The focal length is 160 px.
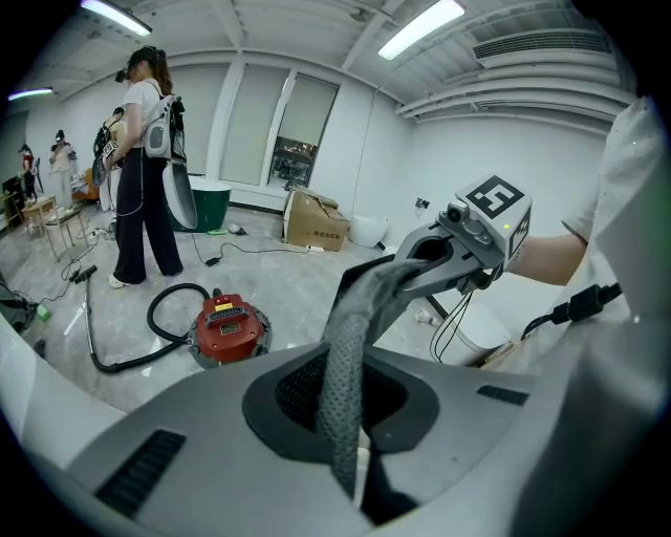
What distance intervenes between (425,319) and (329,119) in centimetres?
316.5

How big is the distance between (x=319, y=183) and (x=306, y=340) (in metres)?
2.560

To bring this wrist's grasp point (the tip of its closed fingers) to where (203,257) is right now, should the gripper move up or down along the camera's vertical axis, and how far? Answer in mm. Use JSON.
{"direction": "up", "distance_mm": 124}

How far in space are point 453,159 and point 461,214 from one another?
2411 mm

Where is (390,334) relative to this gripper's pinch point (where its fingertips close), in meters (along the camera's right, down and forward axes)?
(0.449, 0.504, 1.069)

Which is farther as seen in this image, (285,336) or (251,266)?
(251,266)

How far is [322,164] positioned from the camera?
96.20 inches

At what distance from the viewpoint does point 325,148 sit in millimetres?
2310

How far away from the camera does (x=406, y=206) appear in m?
2.407

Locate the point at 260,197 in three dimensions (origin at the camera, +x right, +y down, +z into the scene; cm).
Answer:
(-128.2, -118.2, 249.7)

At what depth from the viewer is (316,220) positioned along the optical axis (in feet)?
5.953

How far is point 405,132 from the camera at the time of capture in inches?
89.49

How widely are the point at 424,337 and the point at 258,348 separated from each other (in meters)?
1.381

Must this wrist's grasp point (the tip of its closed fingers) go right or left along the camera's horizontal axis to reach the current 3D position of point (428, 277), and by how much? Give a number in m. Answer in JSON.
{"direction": "right", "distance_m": 0.091}

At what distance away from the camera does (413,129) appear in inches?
87.65

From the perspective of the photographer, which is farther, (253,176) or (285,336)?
(253,176)

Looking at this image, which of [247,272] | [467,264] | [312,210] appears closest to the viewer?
[467,264]

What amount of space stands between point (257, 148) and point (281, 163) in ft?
1.578

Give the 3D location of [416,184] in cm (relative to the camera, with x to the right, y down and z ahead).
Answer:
(132.4, -130.2, 220.1)

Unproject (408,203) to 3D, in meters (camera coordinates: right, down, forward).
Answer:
(1.222, -1.009, 2.365)

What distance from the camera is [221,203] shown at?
1477mm

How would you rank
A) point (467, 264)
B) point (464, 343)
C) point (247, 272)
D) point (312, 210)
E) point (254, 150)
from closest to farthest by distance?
point (467, 264) → point (464, 343) → point (247, 272) → point (312, 210) → point (254, 150)

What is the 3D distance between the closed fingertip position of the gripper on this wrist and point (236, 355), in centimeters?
46.3

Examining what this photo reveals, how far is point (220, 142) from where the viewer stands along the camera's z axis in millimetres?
1819

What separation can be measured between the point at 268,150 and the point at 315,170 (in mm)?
849

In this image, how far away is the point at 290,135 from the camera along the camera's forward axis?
2.153 metres

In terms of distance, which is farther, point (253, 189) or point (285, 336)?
point (253, 189)
